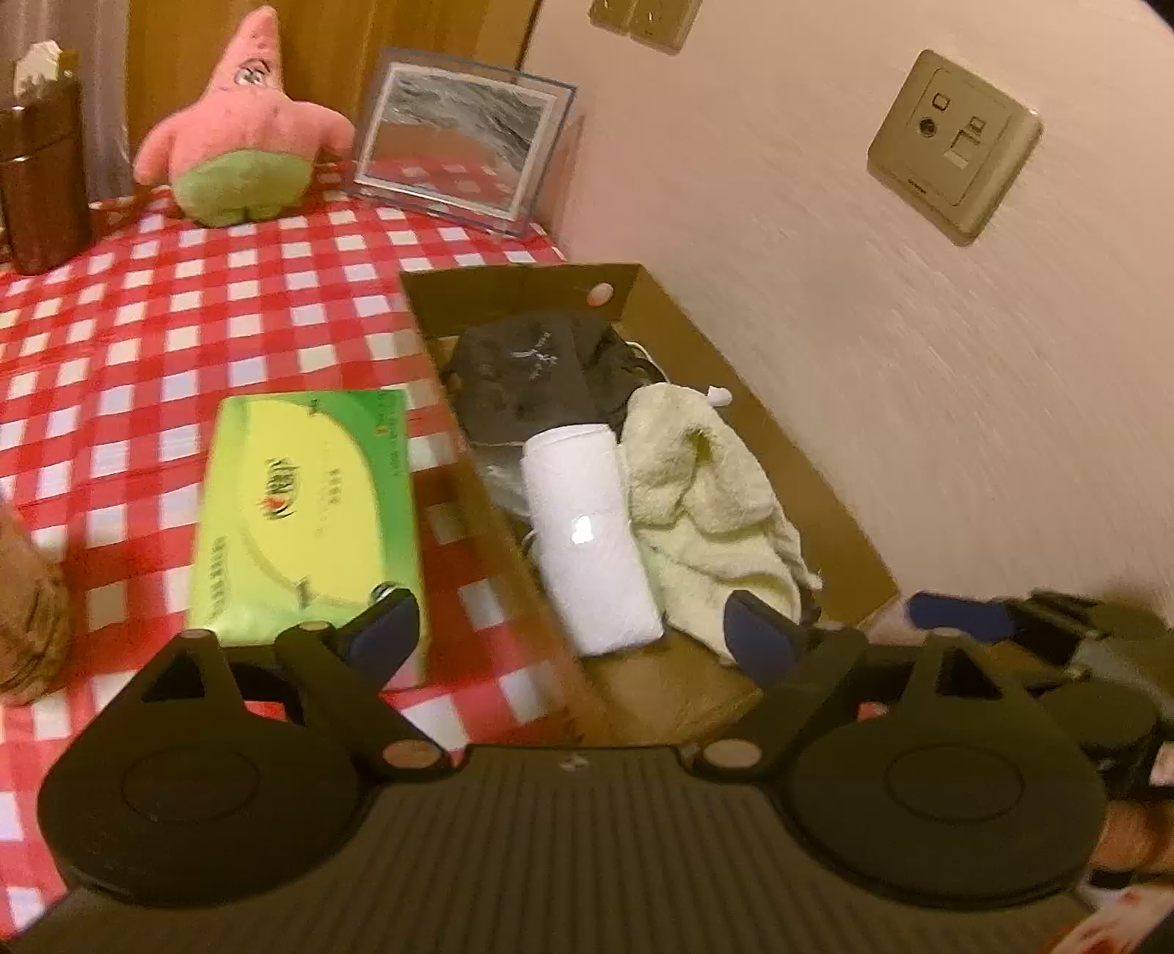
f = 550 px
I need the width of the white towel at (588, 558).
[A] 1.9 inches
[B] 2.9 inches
[A] 1.9 inches

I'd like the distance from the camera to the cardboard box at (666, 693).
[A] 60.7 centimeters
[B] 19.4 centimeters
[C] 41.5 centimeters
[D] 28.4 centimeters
[D] 28.4 centimeters

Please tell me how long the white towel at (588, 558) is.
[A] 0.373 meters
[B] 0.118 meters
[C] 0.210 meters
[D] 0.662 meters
[B] 0.118 meters

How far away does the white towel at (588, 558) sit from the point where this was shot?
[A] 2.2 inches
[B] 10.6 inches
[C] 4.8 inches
[B] 10.6 inches

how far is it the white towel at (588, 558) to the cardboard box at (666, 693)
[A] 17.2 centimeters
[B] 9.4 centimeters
[B] 9.4 centimeters

